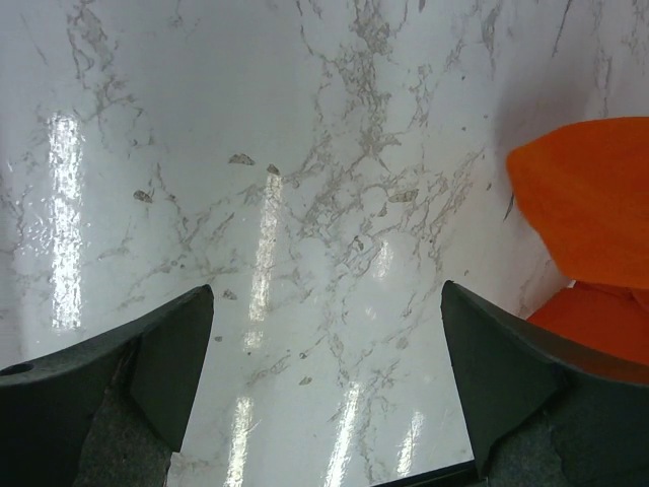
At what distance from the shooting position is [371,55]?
0.259m

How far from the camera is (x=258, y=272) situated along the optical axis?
27.5 cm

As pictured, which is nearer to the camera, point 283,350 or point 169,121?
point 169,121

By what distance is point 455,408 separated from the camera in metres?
0.420

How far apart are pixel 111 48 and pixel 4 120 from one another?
62mm

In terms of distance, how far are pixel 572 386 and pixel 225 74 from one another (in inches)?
8.85

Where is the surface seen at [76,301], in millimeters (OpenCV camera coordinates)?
(-150, 33, 233)

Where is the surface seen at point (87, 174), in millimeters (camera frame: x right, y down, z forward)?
(-132, -39, 215)

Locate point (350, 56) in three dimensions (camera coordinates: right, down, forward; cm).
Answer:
(1.3, -12.1, 25.4)

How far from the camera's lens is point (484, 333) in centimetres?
10.8

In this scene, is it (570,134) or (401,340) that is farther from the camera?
(401,340)

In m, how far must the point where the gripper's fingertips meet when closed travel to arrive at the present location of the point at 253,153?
0.133

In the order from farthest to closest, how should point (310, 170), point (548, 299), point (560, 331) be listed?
point (548, 299) > point (560, 331) > point (310, 170)

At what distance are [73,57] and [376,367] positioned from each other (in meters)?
0.306

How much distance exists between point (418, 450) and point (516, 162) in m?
0.305

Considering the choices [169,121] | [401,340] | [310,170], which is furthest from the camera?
[401,340]

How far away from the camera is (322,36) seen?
0.243 m

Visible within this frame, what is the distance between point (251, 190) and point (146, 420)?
0.178 m

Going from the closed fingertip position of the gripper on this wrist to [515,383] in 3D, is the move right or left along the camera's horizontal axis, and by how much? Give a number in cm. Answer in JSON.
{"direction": "right", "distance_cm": 4.4}

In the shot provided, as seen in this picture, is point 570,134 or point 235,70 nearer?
point 235,70

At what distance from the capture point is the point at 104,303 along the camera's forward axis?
240 mm

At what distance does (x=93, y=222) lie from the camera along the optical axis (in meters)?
0.223

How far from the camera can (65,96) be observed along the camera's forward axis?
0.656 ft

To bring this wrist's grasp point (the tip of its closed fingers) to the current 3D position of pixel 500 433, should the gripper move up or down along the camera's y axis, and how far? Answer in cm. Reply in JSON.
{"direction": "down", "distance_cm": 2.8}

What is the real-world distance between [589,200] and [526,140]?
0.292 ft

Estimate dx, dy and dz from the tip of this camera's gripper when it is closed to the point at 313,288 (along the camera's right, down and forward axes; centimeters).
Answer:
(-1.1, 1.4, 14.9)

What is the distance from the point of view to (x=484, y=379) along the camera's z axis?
0.353 ft
